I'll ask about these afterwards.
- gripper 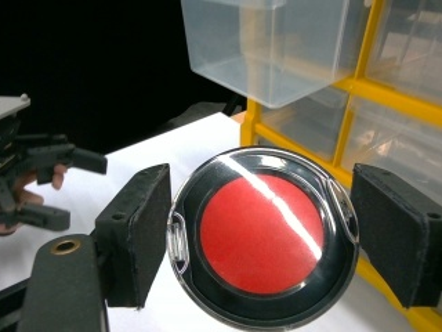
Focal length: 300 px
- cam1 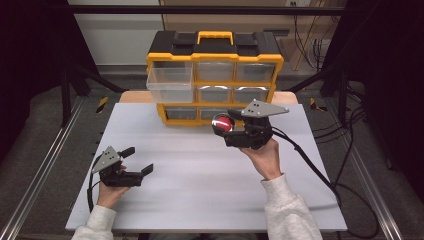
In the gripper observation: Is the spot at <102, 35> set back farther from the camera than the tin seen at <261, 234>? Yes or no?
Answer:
yes
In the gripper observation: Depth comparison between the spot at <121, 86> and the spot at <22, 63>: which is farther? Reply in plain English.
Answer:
Of the spot at <121, 86> and the spot at <22, 63>, the one with the larger depth is the spot at <121, 86>.
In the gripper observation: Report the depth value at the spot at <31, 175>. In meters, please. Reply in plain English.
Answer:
Relative to the camera, the spot at <31, 175> sits at a depth of 0.350 m.
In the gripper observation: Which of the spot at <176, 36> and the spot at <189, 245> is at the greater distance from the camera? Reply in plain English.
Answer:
Of the spot at <176, 36> and the spot at <189, 245>, the one farther from the camera is the spot at <176, 36>.
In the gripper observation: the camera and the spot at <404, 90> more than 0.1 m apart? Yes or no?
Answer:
yes
